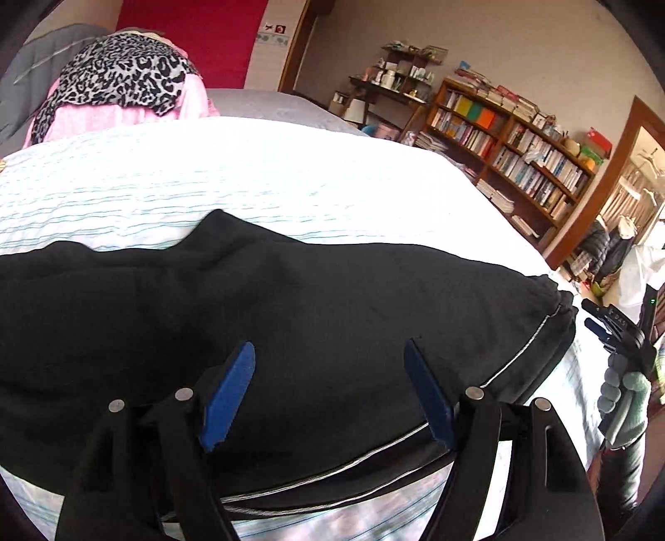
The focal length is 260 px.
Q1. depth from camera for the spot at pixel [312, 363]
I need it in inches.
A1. Approximately 6.7 inches.

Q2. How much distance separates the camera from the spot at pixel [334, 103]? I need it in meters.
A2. Approximately 3.173 meters.

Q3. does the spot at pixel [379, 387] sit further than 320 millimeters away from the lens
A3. No.

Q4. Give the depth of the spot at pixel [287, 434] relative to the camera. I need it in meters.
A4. Approximately 0.132 meters.

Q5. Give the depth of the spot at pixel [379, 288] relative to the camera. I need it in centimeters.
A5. Approximately 24.3 centimeters.

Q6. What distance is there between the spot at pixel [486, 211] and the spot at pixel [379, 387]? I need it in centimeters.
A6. Approximately 61.4 centimeters.

